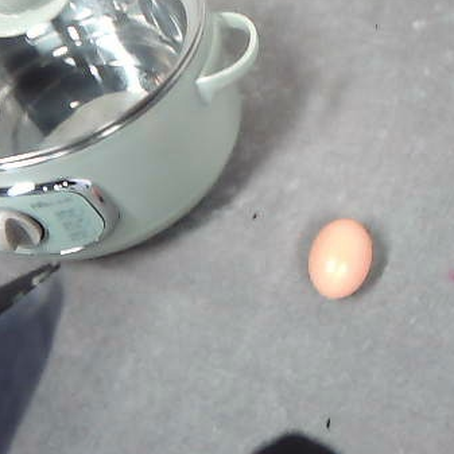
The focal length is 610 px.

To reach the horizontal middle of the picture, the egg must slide left.
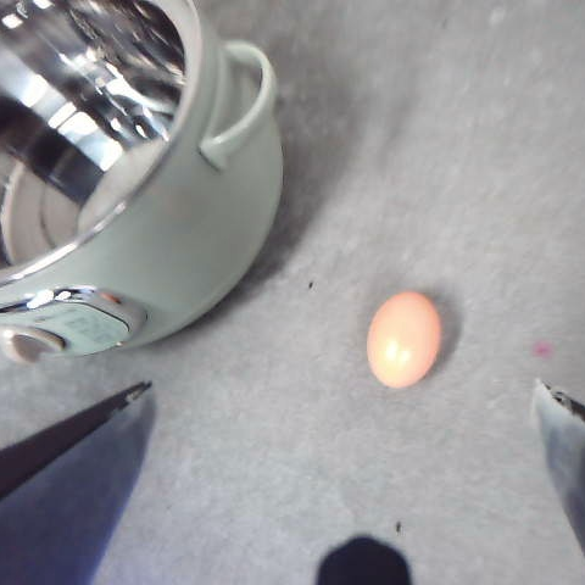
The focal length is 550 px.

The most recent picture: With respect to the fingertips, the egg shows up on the right side of the frame.
